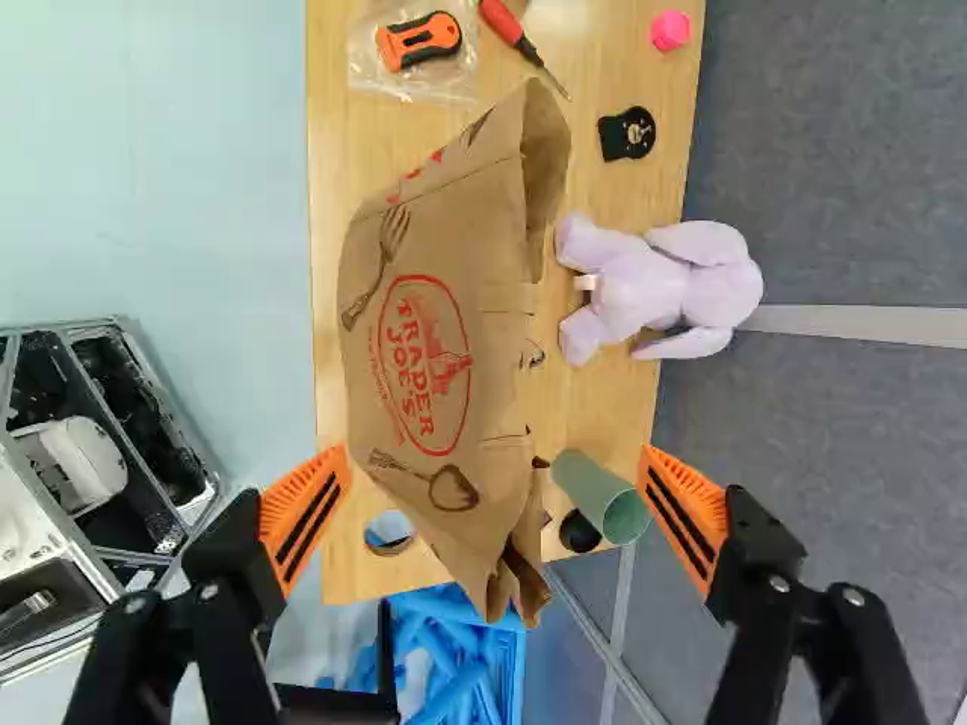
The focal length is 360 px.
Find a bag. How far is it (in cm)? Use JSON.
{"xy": [431, 364], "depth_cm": 35.8}
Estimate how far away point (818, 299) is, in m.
0.487
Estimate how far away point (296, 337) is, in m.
1.100
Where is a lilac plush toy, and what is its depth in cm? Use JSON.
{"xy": [667, 287], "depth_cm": 52.5}
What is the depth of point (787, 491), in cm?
52.8
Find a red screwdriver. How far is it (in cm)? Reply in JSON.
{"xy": [509, 26], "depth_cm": 47.0}
